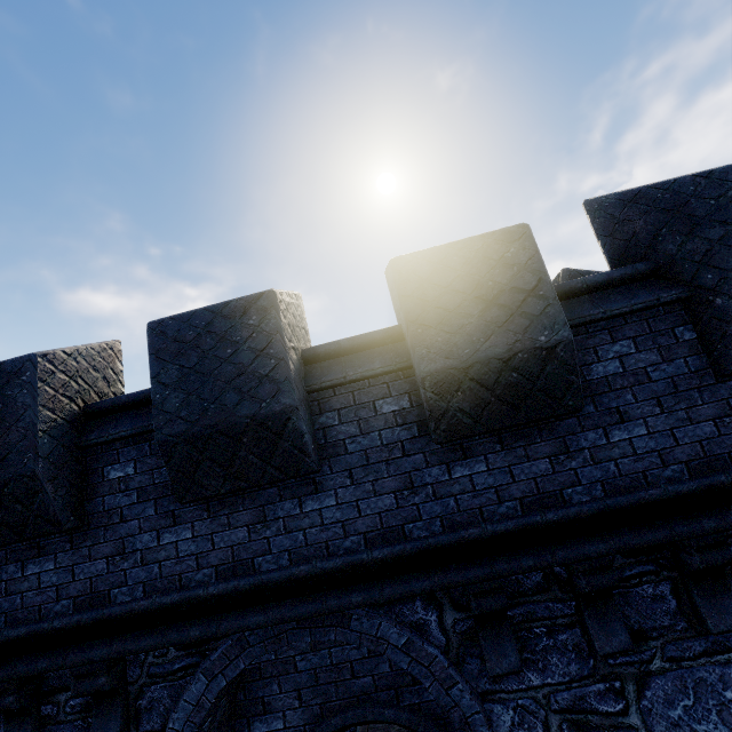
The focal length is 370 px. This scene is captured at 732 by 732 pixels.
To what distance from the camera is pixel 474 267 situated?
3389 mm

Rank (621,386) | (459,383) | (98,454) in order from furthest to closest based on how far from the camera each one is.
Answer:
(98,454)
(621,386)
(459,383)

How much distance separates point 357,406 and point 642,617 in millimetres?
3358

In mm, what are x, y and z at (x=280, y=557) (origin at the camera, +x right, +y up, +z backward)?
(-817, -1837, -3510)

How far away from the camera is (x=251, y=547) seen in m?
3.56

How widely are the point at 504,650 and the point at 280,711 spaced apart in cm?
309

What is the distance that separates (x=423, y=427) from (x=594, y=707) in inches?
117

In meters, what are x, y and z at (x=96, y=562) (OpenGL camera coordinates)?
(-2.73, -1.98, -3.70)

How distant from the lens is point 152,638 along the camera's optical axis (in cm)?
355

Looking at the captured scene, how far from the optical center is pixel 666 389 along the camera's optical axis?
344 cm

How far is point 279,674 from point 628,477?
471 centimetres

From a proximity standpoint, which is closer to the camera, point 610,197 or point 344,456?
point 344,456

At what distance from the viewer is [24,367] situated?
3.69 metres

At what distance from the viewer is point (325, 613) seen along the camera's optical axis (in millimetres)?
3432

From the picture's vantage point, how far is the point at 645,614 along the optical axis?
3473 millimetres

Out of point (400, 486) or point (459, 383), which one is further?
point (400, 486)

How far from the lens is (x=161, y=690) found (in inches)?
150

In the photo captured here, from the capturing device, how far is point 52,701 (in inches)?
154

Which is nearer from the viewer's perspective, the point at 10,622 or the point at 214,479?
the point at 214,479

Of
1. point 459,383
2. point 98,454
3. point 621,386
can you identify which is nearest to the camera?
point 459,383

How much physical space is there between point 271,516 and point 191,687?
1.98 m

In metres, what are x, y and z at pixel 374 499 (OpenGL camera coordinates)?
(0.08, -1.28, -3.53)

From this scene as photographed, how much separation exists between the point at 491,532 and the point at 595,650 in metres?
1.48
